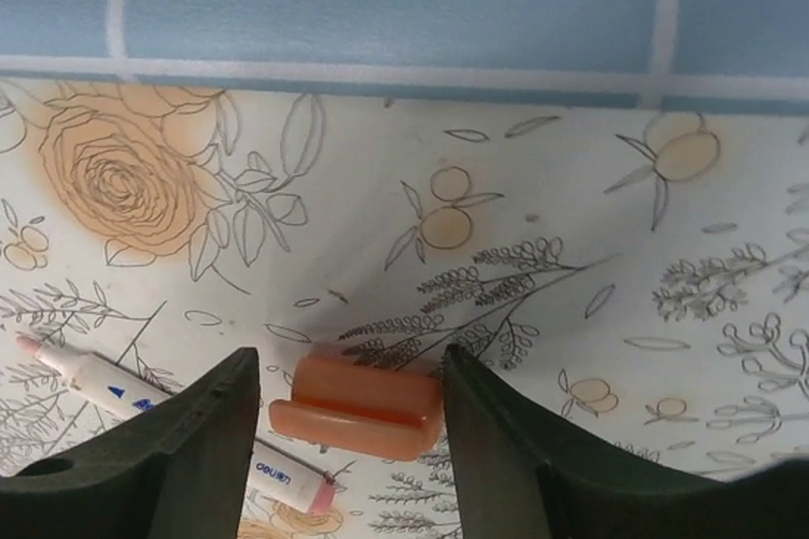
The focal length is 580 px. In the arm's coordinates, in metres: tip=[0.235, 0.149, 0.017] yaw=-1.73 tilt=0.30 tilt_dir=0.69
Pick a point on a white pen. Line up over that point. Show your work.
White pen: pixel (289, 480)
Where the gripper would land: (354, 353)
Offset right in the picture ≈ -0.021 m
Offset up in the picture ≈ -0.059 m
Picture right, in the arm's axes = (cos(yaw), sin(yaw)) = (cos(-1.73), sin(-1.73)) = (-0.159, -0.987)
Picture up, in the arm's axes = (-sin(yaw), cos(yaw)) = (0.987, -0.159)
Move = offset right · picture right + offset up · picture up = -0.021 · (-0.159, -0.987) + (-0.059) · (0.987, -0.159) = (-0.055, 0.030) m
Goal = tip + move = (0.235, 0.149) + (-0.055, 0.030) = (0.180, 0.179) m
Length of the move = √((-0.055)² + 0.030²) = 0.063 m
Lined up before the move (within 0.02 m)? 0.063 ≥ 0.02, so no
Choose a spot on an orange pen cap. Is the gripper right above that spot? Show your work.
Orange pen cap: pixel (364, 410)
Where the gripper would land: (354, 353)
Offset right in the picture ≈ 0.005 m
Offset up in the picture ≈ -0.009 m
Picture right, in the arm's axes = (cos(yaw), sin(yaw)) = (cos(-1.73), sin(-1.73)) = (-0.159, -0.987)
Picture up, in the arm's axes = (-sin(yaw), cos(yaw)) = (0.987, -0.159)
Move = offset right · picture right + offset up · picture up = 0.005 · (-0.159, -0.987) + (-0.009) · (0.987, -0.159) = (-0.010, -0.004) m
Goal = tip + move = (0.235, 0.149) + (-0.010, -0.004) = (0.225, 0.145) m
Length of the move = √((-0.010)² + (-0.004)²) = 0.011 m
Lined up (within 0.02 m)? 0.011 < 0.02, so yes
